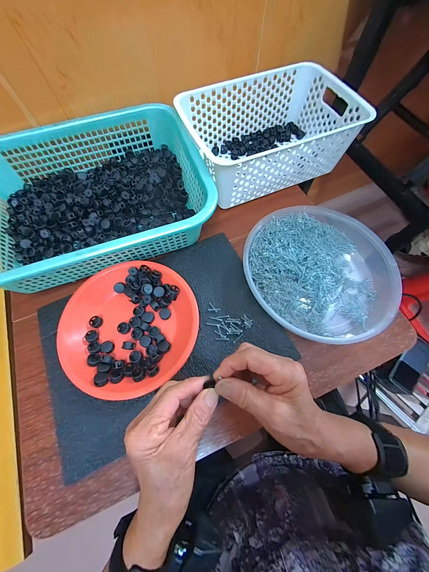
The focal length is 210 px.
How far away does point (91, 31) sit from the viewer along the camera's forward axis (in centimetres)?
32.3

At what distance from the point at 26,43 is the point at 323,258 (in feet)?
1.804

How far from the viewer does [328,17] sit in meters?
0.428

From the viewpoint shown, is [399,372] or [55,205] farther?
[399,372]

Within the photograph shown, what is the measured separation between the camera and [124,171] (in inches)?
16.81

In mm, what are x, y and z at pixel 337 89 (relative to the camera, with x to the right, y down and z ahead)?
(231, -368, 404)

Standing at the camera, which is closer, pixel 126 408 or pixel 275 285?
pixel 126 408

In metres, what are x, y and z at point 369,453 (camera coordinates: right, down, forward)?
(0.146, 0.158, 0.201)

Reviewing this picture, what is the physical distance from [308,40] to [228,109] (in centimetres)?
21.8

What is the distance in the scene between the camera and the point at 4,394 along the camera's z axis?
324 millimetres

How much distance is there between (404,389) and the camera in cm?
45.7

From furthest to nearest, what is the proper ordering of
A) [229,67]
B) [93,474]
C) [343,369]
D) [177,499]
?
[229,67] > [343,369] > [93,474] > [177,499]

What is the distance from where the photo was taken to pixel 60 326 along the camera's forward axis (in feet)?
0.990

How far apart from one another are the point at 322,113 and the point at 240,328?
1.577ft

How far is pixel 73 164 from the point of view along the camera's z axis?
0.427 meters

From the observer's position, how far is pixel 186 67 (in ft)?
1.319

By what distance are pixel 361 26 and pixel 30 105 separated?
64.3cm

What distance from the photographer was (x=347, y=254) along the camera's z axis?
0.377 metres

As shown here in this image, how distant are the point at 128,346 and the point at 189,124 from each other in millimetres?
437

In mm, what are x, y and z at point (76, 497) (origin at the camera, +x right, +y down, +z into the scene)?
(-167, 255, 251)

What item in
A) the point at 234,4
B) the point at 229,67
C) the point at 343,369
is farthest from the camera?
the point at 229,67

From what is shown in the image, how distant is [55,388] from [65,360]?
0.154ft
